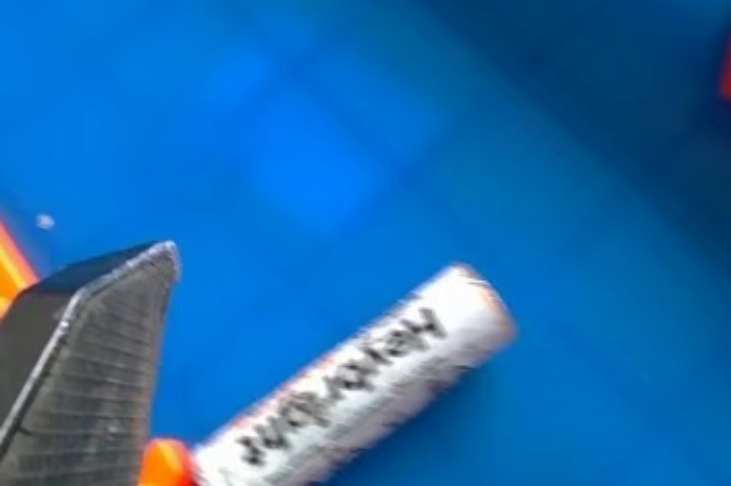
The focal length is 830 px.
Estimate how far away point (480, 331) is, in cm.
11.2
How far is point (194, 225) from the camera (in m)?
0.128
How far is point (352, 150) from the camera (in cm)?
13.2
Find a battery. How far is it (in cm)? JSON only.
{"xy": [360, 391], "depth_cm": 10.9}
